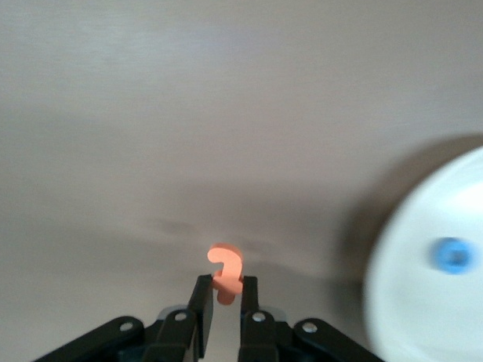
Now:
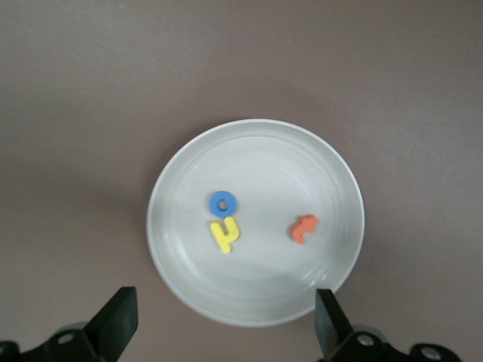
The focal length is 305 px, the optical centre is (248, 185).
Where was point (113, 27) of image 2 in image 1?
[305, 22]
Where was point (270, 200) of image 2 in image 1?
out of view
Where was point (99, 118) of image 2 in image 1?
[286, 154]
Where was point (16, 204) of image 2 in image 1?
[170, 283]
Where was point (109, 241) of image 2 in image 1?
[296, 320]
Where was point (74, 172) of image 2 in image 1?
[249, 233]
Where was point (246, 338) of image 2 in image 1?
out of view
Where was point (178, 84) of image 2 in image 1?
[395, 95]
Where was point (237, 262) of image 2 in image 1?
[470, 331]
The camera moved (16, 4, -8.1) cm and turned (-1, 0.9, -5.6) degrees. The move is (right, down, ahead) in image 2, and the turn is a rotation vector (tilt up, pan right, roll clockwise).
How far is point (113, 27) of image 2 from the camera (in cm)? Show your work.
Match in image 1: (305, 22)
Lens distortion: small
With the camera's turn undone = (305, 22) rotated by (1, -0.9, 5.6) degrees = (317, 22)
Parallax in x = 317 - 113 = 204 px
Pixels from centre = 317 - 248 = 69 px
Depth = (focal length * move right - pixels from centre * move ahead) / parallax = (305 * 16 - 69 * (-8.1)) / 204 = (4880 - (-558.9)) / 204 = 5438.9 / 204 = 26.7 cm
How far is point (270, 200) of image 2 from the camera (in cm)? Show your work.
Match in image 1: out of view, so can't triangulate
Estimated depth: about 29.5 cm
